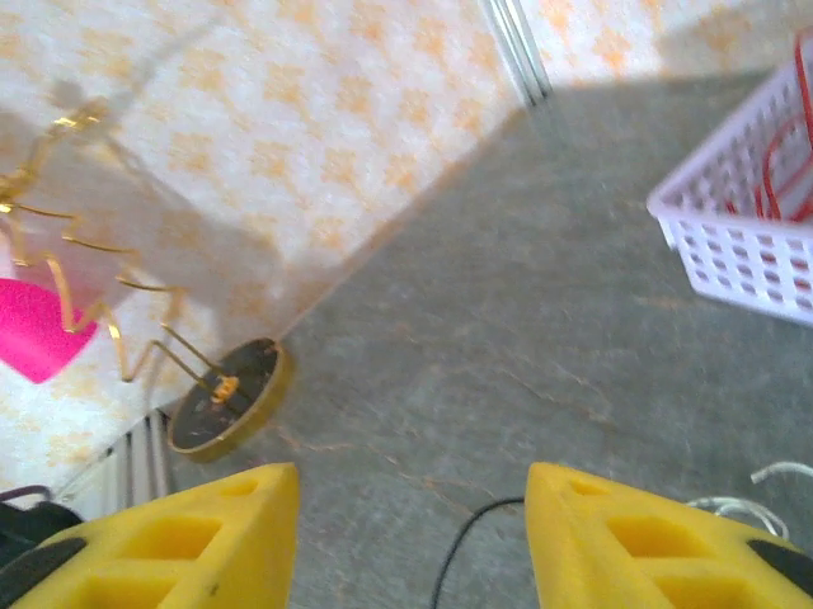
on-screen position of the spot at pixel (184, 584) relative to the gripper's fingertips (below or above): below
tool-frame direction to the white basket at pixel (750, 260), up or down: down
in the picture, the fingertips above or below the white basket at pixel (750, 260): below
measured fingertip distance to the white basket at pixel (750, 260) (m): 0.27
